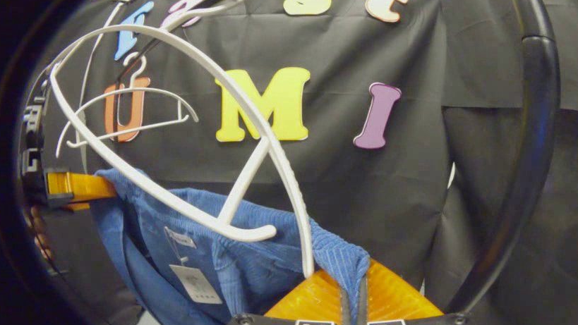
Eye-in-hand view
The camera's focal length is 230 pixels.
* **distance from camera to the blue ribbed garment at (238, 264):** 17 cm.
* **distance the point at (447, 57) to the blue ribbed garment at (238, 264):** 96 cm.
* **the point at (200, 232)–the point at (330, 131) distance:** 60 cm.
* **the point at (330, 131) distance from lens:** 71 cm.
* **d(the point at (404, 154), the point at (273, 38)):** 64 cm.
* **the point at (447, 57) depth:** 63 cm.
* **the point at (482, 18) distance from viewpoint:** 39 cm.
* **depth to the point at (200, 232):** 17 cm.
